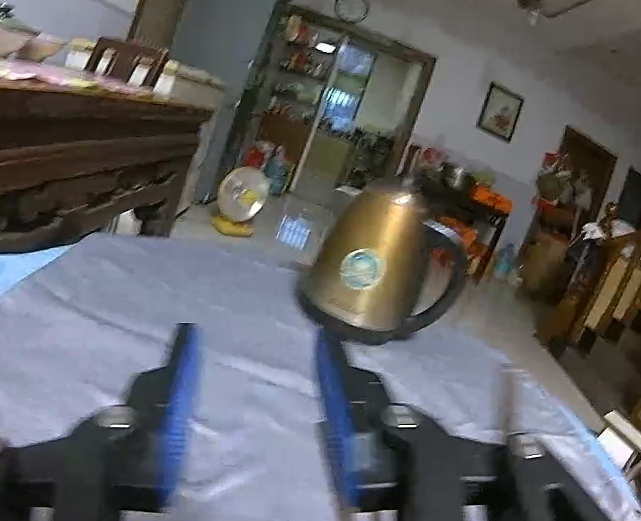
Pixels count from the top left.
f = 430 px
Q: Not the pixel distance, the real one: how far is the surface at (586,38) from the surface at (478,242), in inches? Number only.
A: 98.2
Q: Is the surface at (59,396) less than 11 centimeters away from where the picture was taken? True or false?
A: False
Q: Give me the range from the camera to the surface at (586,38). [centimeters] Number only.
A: 338.6
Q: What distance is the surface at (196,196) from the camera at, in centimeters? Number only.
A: 284.7
